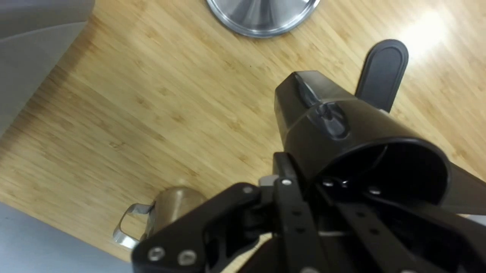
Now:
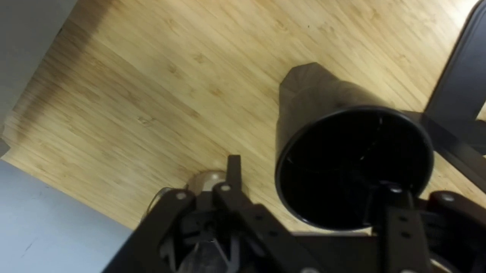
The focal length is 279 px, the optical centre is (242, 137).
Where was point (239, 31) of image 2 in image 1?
[196, 70]
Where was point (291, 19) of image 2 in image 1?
[236, 60]
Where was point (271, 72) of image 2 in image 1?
[223, 102]
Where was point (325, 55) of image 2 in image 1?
[265, 87]
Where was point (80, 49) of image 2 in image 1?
[58, 85]
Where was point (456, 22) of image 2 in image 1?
[357, 64]
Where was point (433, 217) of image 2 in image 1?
on the gripper
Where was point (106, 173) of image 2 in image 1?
[77, 195]
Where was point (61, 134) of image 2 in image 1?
[34, 160]
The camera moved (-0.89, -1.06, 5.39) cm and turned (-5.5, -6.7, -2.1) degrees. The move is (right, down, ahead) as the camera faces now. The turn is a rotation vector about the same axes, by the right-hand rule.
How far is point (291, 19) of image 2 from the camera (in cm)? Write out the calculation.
Same point in image 1: (236, 60)
Lens distortion: small
With the camera's turn undone = (236, 60) rotated by (5.5, 6.7, 2.1) degrees = (273, 30)
Disparity in x = 273 − 291 = -18 px
Pixels from centre = 273 − 242 = 31 px
Depth = (focal length × move right − pixels from centre × move ahead) ÷ disparity = (279 × (-0.89) − 31 × 5.39) ÷ (-18) = (-248.31 − 167.09) ÷ (-18) = -415.4 ÷ (-18) = 23.1 cm
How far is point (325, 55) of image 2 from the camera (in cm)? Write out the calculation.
Same point in image 1: (265, 87)
Lens distortion: small
With the camera's turn undone = (265, 87) rotated by (5.5, 6.7, 2.1) degrees = (302, 59)
Disparity in x = 302 − 325 = -23 px
Pixels from centre = 302 − 242 = 60 px
Depth = (focal length × move right − pixels from centre × move ahead) ÷ disparity = (279 × (-0.89) − 60 × 5.39) ÷ (-23) = (-248.31 − 323.4) ÷ (-23) = -571.71 ÷ (-23) = 24.9 cm
